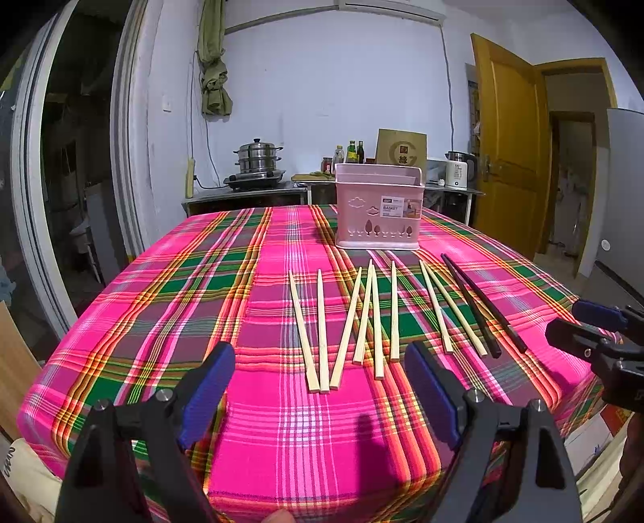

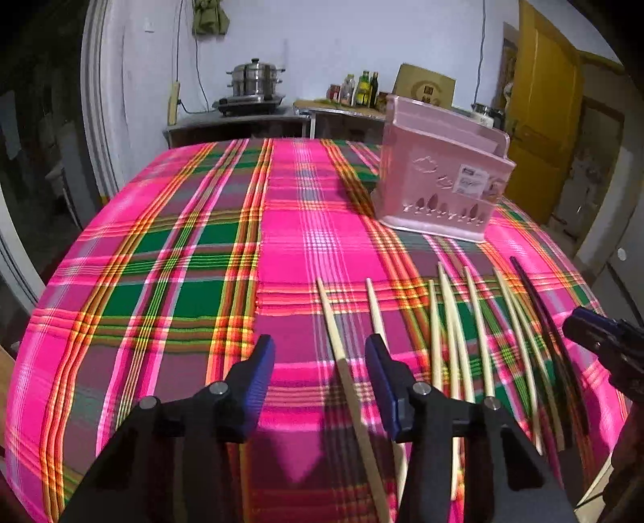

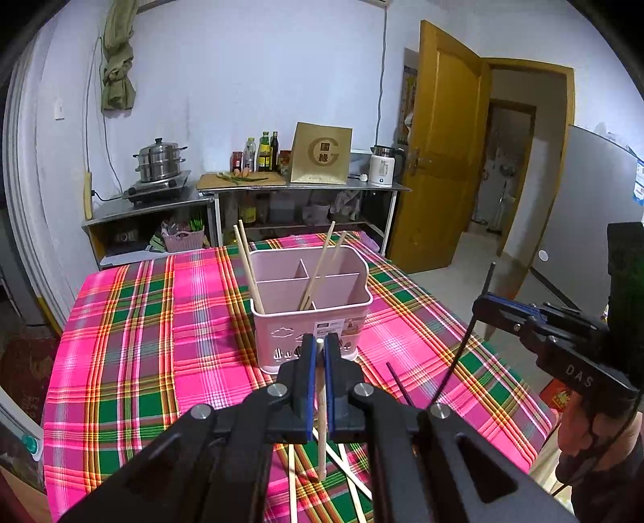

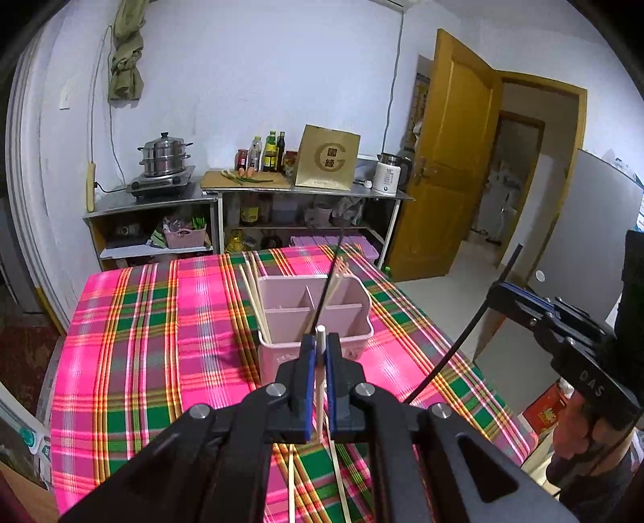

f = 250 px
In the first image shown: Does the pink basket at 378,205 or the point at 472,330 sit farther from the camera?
pink basket at 378,205
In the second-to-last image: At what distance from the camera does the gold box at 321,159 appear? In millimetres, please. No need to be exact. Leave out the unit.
1126
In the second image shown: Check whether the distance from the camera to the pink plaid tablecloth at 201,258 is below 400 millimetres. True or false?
true
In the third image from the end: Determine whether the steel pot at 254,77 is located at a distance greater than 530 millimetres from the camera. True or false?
true
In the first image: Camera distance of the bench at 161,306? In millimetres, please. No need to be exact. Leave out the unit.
255
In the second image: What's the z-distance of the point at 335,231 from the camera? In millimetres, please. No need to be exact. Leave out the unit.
240
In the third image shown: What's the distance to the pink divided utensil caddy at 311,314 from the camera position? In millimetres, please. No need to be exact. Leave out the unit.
276
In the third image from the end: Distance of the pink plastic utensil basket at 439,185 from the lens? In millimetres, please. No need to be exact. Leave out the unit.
220
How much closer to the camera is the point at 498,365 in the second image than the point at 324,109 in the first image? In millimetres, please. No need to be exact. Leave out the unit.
1304
